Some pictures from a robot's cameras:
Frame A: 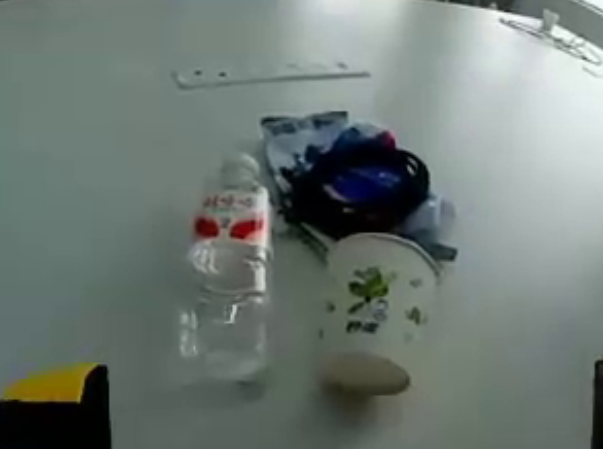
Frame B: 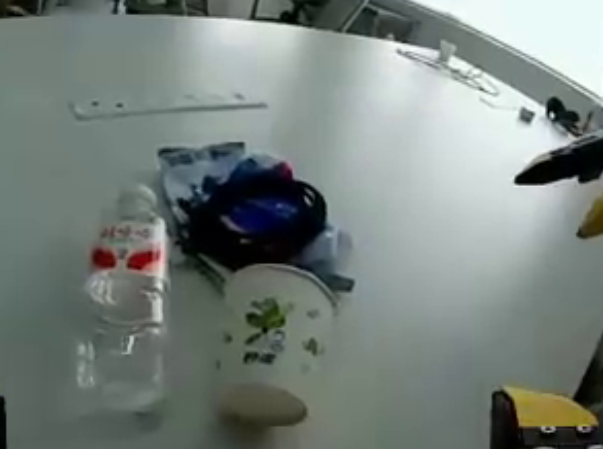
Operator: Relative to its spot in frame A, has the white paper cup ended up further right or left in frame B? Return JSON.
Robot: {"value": "left"}
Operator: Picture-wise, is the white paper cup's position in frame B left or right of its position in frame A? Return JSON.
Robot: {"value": "left"}
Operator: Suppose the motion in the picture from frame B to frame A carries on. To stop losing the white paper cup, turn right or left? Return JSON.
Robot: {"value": "right"}
